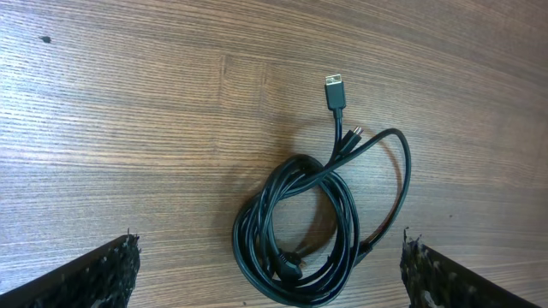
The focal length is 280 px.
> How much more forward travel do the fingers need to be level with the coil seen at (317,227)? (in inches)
6.0 in
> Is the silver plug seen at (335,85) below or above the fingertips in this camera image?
Above
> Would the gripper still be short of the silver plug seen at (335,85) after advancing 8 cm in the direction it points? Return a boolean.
True
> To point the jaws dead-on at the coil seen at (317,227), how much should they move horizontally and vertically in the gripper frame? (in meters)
0.044 m to the right; 0.119 m down
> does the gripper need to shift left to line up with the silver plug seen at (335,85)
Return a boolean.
False
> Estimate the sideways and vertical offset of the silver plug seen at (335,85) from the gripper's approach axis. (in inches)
1.9 in to the right; 1.0 in up
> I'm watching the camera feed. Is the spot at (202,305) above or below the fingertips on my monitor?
Below
